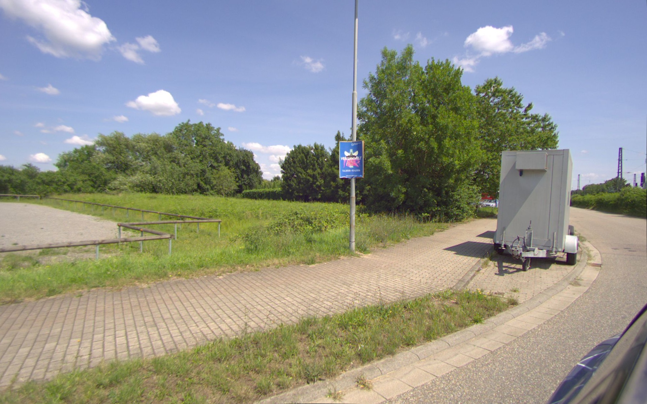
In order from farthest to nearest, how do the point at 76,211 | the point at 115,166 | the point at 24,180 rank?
the point at 115,166 > the point at 24,180 > the point at 76,211

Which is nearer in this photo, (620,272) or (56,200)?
(620,272)

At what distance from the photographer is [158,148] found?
71422 millimetres

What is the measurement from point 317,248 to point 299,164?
53624mm

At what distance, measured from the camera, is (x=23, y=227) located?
19.8 m

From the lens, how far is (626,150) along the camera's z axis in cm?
5931

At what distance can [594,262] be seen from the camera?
29.1 feet

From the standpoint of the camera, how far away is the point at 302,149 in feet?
172

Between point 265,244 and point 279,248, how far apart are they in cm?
90

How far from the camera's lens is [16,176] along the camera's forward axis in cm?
5243

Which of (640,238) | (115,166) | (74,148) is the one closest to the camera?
(640,238)

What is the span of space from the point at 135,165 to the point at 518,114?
65.0 meters

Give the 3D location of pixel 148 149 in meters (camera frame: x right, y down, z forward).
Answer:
(-35.71, -9.67, 69.99)

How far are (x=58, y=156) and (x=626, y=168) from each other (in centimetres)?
10319

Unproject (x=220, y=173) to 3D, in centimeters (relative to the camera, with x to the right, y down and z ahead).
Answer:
(-2002, -488, 6789)

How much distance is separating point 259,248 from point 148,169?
219 ft

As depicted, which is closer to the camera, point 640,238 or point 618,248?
point 618,248

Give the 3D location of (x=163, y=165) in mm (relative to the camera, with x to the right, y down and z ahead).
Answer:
(-34030, -6917, 73128)

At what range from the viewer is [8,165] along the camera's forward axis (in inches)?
2064

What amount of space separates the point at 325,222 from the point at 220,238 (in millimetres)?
8305

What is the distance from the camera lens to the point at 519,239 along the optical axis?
800cm

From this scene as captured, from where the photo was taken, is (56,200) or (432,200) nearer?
(432,200)

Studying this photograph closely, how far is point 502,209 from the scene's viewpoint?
8268 millimetres
